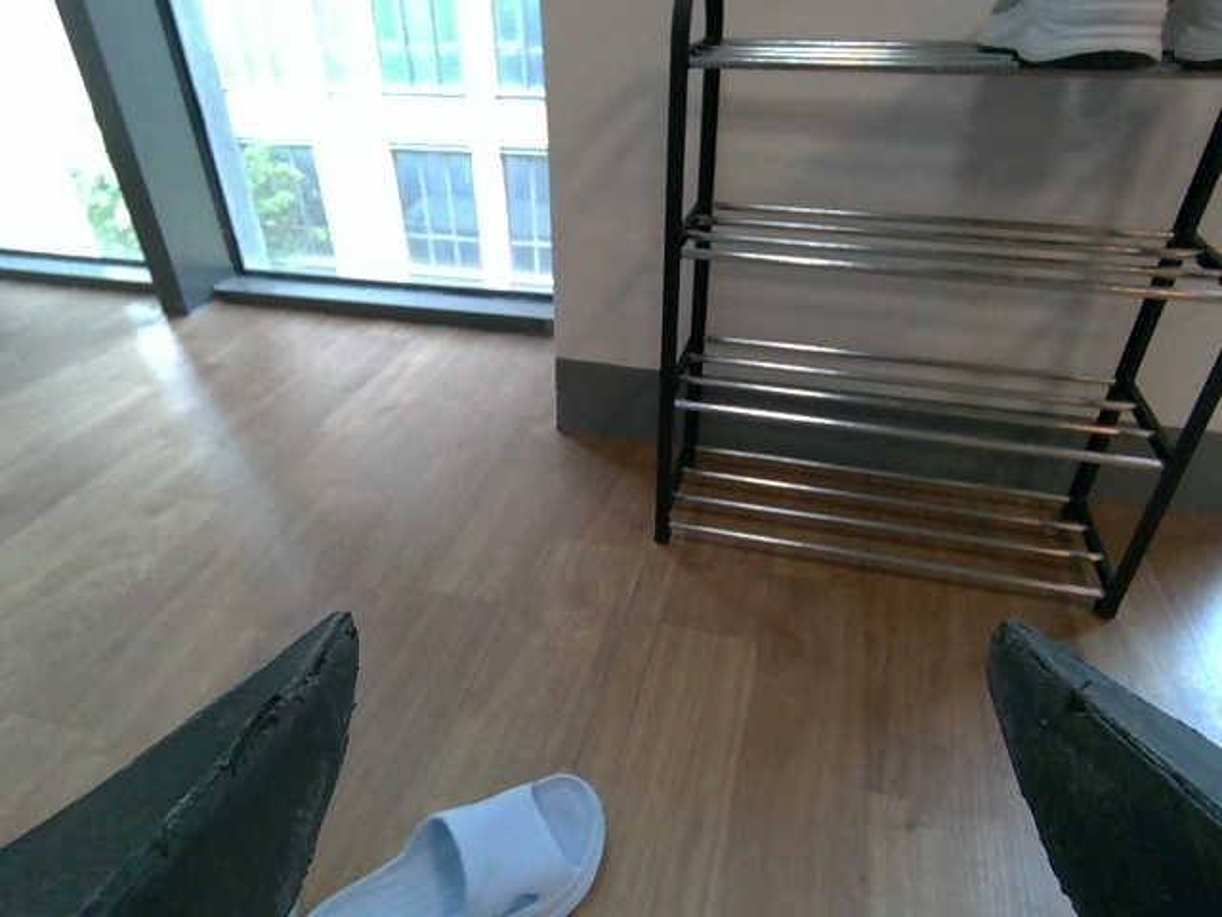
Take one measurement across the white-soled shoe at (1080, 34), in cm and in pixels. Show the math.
Real size ≈ 12.9 cm
Edges: (980, 34), (1161, 34)
Apparent size = 1161 - 980 = 181 px
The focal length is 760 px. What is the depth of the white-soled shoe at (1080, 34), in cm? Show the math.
Distance from the camera = focal length × real size / apparent size = 760 × 12.9 / 181 = 54.2 cm
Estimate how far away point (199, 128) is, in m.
1.520
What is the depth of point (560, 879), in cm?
56.4
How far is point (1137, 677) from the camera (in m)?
0.724
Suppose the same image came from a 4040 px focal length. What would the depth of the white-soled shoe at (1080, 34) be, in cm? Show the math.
Distance from the camera = focal length × real size / apparent size = 4040 × 12.9 / 181 = 287.9 cm
